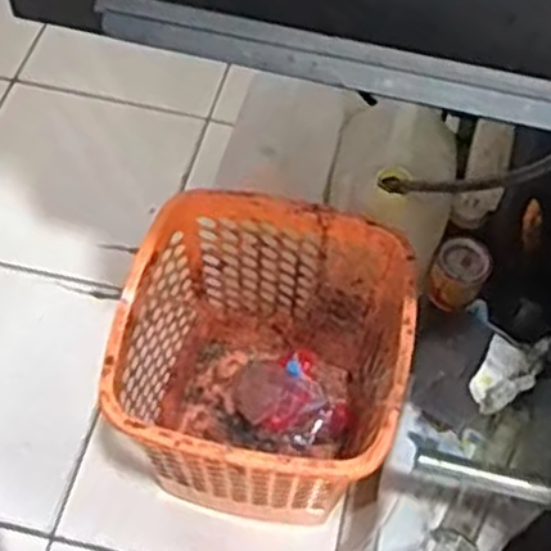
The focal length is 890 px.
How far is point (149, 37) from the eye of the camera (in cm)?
49.7

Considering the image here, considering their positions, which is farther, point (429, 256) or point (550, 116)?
point (429, 256)

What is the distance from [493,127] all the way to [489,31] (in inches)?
19.21

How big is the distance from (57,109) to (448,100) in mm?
1064

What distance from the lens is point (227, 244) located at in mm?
953

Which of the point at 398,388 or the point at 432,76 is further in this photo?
the point at 398,388

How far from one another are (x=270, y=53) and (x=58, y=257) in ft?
2.525

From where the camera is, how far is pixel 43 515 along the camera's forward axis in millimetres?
1009

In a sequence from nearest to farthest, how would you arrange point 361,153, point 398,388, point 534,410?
point 398,388, point 534,410, point 361,153

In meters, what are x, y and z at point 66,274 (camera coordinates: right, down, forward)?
(-0.272, -0.004, 1.179)

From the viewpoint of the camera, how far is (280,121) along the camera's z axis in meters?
0.941

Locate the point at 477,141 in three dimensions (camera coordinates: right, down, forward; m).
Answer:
(0.217, -0.144, 0.942)

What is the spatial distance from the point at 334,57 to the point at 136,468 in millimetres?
684

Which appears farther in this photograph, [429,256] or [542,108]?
[429,256]

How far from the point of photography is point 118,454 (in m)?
1.048

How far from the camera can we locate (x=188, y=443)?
2.530 feet

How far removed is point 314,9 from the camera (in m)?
0.483

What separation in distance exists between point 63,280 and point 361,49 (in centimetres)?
77.1

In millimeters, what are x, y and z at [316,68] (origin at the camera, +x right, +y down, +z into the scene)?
(22, -113, 476)

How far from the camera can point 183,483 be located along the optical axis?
93.3cm

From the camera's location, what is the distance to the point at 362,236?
2.912 feet

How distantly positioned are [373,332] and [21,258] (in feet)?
1.607

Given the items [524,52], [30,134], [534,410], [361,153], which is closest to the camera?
[524,52]
